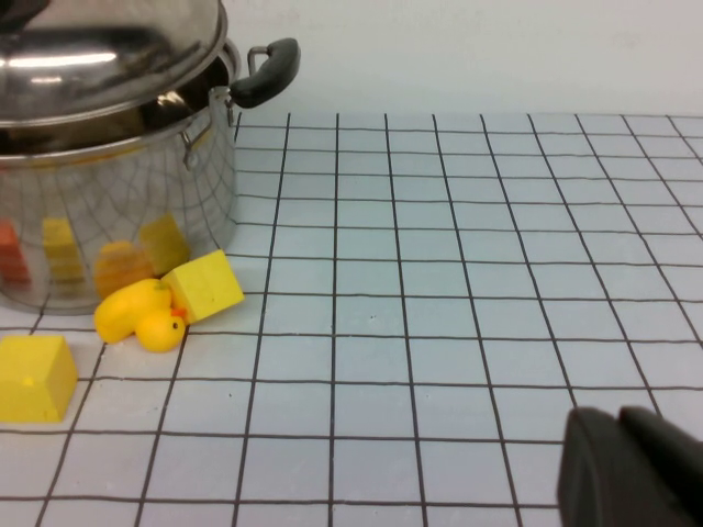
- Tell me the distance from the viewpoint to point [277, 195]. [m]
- About 0.611 m.
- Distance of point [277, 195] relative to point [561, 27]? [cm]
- About 36.8 cm.
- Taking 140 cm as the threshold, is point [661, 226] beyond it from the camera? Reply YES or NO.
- NO.
